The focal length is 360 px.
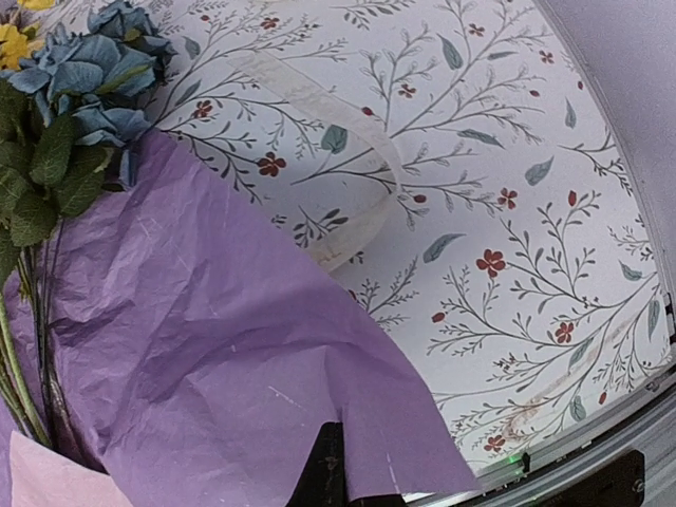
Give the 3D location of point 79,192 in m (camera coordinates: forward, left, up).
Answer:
(0.199, 0.177, 0.040)

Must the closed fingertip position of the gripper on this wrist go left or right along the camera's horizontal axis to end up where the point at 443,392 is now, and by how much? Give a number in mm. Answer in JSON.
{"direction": "right", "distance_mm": 67}

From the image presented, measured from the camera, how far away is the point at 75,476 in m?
0.222

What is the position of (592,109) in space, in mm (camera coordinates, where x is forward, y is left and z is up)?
(224, -203, 114)

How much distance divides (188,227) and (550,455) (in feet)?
1.045

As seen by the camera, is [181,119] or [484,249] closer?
[484,249]

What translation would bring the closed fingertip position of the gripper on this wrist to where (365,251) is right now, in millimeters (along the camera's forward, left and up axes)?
(136, -15, 52)

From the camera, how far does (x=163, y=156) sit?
0.790 ft

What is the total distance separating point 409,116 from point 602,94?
0.579 feet

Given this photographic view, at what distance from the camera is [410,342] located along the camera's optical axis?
0.223 m

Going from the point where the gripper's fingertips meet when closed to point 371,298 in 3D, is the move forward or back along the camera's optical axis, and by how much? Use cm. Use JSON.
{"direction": "forward", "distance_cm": 13.3}

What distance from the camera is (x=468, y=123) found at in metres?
0.231

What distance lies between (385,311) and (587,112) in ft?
0.736

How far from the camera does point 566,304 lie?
0.217 meters

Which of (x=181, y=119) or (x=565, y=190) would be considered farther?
(x=181, y=119)

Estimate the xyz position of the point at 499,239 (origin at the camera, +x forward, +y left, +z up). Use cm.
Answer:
(22.4, -10.6, 0.8)

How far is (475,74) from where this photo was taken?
0.233m

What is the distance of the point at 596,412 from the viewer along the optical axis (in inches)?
8.21

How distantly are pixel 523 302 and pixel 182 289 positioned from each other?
0.233 metres

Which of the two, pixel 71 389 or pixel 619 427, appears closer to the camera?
pixel 619 427

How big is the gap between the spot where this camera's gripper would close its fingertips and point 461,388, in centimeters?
15.3

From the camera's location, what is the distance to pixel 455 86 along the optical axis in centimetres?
23.3

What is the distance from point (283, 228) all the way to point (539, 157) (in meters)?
0.187

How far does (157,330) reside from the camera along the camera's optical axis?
9.11 inches

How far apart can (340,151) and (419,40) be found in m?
0.111
